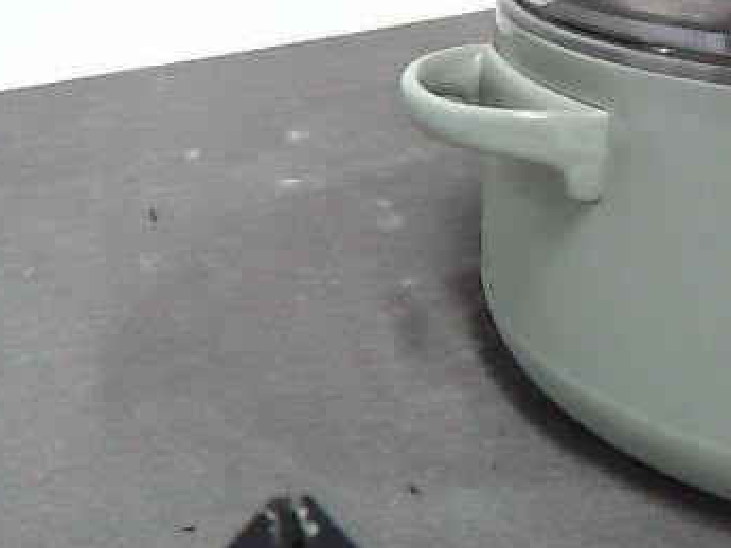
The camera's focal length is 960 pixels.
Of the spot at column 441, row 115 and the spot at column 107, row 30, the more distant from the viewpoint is the spot at column 107, row 30.
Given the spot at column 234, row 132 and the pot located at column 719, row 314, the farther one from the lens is the spot at column 234, row 132.
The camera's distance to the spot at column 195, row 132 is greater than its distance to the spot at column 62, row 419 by 27 centimeters.
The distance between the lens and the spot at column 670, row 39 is 23 centimeters.
